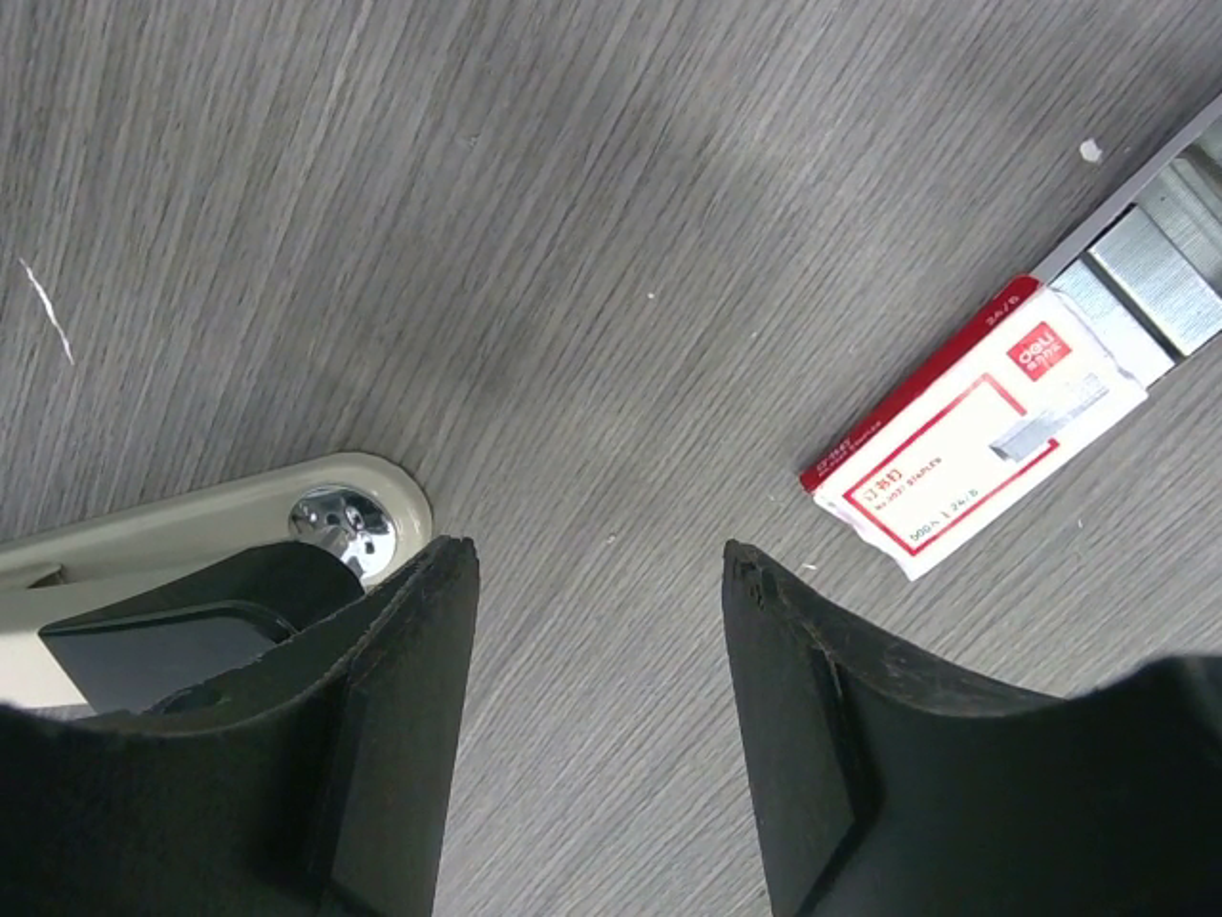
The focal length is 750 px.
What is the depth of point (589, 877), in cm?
26.5
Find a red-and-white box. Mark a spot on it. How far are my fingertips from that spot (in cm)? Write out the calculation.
Where the fingertips would meet: at (595, 554), depth: about 14.9 cm
Red-and-white box: at (1024, 386), depth: about 16.6 cm
Forward = object depth - fingertip depth = 16.6 - 14.9 = 1.7 cm
Right of the fingertips: about 9.5 cm
Down from the fingertips: about -3.5 cm
Straight-line distance = sqrt(forward^2 + right^2 + down^2) = sqrt(1.7^2 + 9.5^2 + (-3.5)^2) = 10.3 cm
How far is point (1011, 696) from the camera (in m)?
0.072
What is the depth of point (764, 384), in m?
0.181
